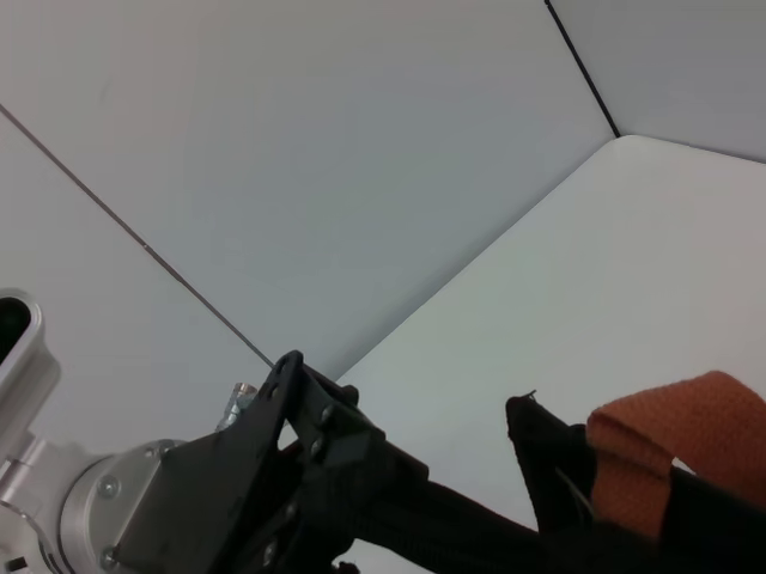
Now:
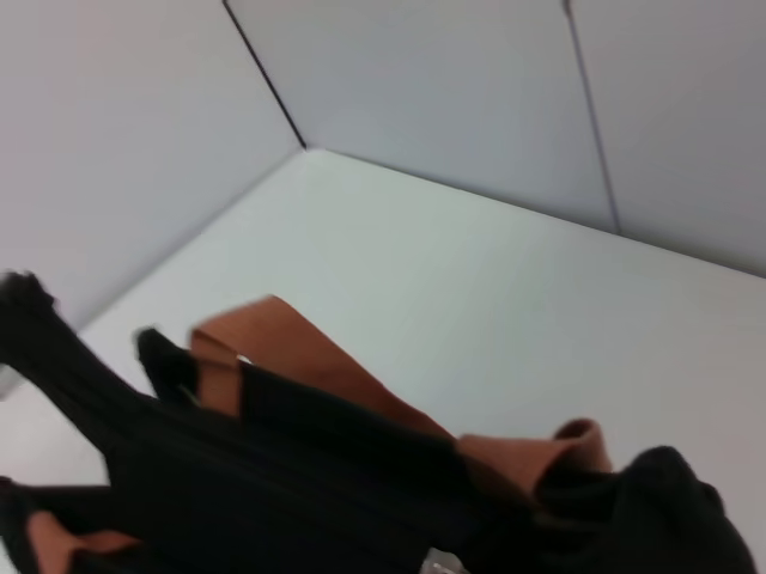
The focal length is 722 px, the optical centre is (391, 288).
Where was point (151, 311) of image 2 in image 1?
[458, 316]
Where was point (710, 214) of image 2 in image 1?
out of view
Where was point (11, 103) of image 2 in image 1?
[328, 106]
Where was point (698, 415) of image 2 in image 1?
out of view
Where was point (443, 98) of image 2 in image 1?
out of view
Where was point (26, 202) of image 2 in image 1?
[341, 205]
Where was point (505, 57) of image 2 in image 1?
out of view
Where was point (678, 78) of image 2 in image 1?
out of view
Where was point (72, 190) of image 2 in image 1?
[383, 191]
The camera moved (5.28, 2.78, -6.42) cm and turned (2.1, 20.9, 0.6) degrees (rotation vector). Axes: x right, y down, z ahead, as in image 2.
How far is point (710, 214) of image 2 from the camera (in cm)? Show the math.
In image 1: out of view, so can't triangulate
Depth: about 46.1 cm
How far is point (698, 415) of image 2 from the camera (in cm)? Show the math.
In image 1: out of view, so can't triangulate
Depth: about 40.2 cm
